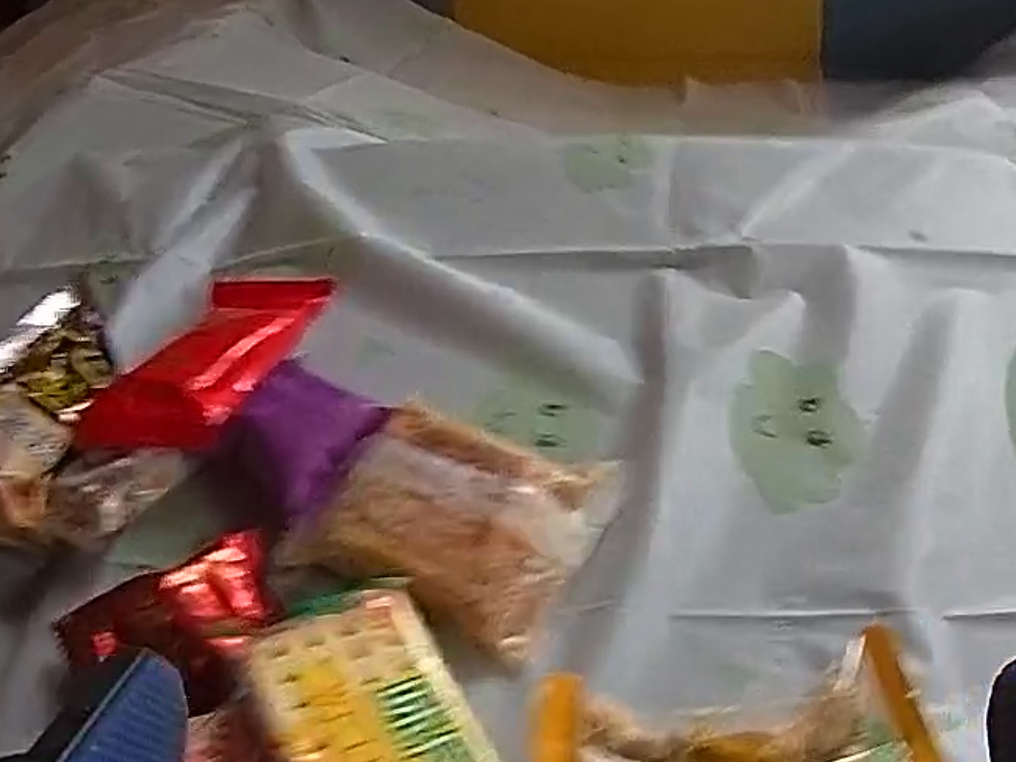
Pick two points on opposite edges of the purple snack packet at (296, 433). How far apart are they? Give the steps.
Actual span: about 4.1 cm
Opposite edges: (259, 487), (332, 383)
Apparent span = sqrt((332 - 259)^2 + (487 - 383)^2) = 127 px
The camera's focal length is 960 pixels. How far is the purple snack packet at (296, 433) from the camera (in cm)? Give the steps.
Depth = focal length * actual span / apparent span = 960 * 4.1 / 127 = 31.0 cm
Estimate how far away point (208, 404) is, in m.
0.30
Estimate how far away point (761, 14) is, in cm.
86.9
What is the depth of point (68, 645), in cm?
24.8
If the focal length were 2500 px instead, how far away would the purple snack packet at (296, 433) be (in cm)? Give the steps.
Depth = focal length * actual span / apparent span = 2500 * 4.1 / 127 = 80.7 cm
